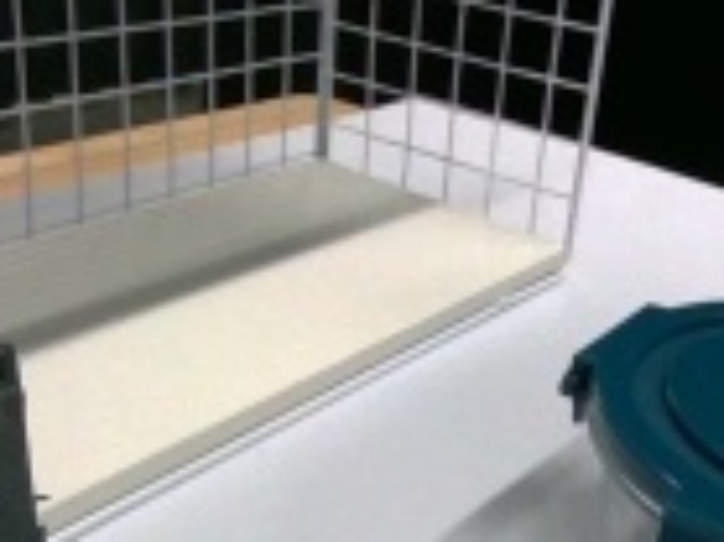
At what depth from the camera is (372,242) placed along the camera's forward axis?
51.4cm

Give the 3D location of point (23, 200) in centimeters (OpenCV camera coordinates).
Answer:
(-15.3, -3.1, 54.2)

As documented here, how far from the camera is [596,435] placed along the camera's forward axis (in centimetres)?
28.0

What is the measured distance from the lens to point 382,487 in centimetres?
36.3

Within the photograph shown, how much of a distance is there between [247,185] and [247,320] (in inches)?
5.73

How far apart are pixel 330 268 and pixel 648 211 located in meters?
0.23

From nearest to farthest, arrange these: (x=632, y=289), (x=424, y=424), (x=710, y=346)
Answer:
(x=710, y=346)
(x=424, y=424)
(x=632, y=289)

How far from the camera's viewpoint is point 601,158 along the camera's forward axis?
0.71m

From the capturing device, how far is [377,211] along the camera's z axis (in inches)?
21.72

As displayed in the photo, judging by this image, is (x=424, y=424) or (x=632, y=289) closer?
(x=424, y=424)

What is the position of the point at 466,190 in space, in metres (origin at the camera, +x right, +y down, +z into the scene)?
(0.059, -0.044, 0.628)

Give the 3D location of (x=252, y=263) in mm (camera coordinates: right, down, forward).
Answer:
(-44, -2, 482)

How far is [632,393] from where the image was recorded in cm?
29.2

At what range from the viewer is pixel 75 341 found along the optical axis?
40.7cm

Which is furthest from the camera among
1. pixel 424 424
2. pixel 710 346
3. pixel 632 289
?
pixel 632 289

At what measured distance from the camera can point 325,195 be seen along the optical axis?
0.56 metres

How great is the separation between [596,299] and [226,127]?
0.883ft

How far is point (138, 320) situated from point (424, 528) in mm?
142

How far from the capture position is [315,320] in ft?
1.44

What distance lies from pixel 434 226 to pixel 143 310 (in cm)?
16.1

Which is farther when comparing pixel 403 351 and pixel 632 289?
pixel 632 289

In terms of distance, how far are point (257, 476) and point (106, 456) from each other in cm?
4.8
